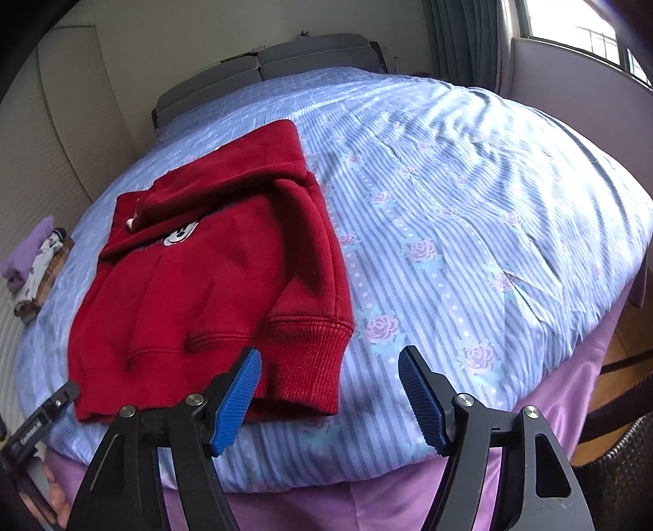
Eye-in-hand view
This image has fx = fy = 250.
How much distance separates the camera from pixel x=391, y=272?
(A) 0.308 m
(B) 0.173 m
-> B
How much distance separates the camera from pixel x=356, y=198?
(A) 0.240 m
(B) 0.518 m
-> A
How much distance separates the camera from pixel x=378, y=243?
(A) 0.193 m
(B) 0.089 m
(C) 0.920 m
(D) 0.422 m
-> A
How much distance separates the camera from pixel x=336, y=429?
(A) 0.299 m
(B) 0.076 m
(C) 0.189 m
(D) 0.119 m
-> D
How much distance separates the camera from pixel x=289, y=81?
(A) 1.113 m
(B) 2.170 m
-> A
